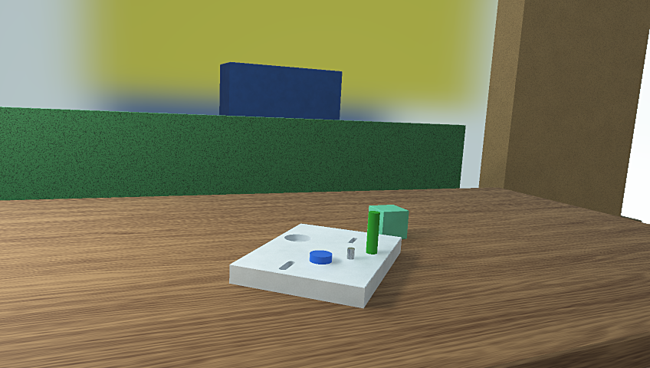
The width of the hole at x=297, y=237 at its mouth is 1.1 inches.
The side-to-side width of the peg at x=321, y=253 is 0.8 inches.
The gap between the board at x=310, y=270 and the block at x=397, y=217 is 1.4 inches.
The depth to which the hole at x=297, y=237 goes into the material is 0.3 inches.
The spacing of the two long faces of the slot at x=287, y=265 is 0.3 inches.
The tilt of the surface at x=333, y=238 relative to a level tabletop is 0°.
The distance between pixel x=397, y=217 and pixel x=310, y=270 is 7.8 inches.
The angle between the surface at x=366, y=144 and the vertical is 0°.
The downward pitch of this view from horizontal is 9°.
